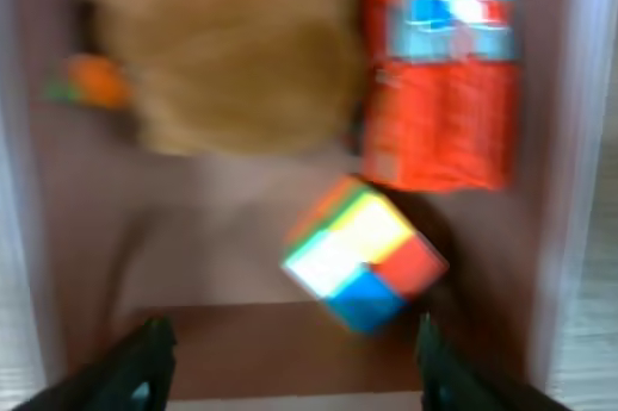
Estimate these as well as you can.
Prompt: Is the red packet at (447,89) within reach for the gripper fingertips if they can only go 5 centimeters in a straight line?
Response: No.

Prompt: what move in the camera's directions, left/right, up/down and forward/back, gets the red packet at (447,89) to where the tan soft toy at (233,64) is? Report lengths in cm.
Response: left: 7.5, up: 0.6 and back: 0.7

